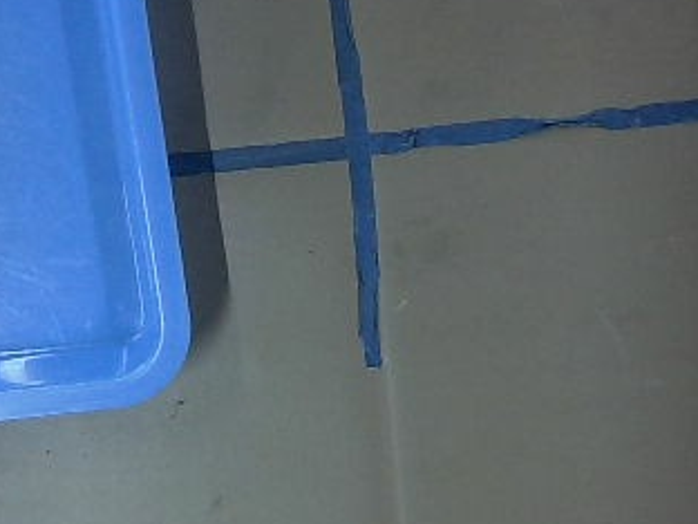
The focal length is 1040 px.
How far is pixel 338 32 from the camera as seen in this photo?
458 millimetres

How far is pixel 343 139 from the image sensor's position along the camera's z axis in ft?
1.529

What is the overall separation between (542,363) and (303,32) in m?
0.186

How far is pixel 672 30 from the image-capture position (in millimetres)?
460

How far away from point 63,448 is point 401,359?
0.165 metres

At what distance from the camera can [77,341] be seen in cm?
47.9

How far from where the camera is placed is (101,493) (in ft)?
1.615

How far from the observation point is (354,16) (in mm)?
457

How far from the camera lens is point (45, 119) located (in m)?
0.462

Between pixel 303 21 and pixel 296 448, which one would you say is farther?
pixel 296 448

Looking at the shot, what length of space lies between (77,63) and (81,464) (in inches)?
7.28

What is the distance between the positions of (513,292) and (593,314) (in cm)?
3.9

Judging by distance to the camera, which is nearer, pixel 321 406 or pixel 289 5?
pixel 289 5

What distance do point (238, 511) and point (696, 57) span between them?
0.295m

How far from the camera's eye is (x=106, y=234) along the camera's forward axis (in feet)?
1.545

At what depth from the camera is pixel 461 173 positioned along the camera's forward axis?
46.9 centimetres

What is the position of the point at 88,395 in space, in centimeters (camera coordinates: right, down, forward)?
(-11.4, 5.8, 45.4)

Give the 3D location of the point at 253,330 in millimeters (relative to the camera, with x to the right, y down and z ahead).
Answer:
(-44, 32, 480)

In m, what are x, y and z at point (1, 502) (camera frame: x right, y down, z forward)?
(-0.167, 0.115, 0.492)

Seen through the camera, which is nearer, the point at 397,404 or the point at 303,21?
the point at 303,21

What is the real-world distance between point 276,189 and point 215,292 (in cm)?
5.5
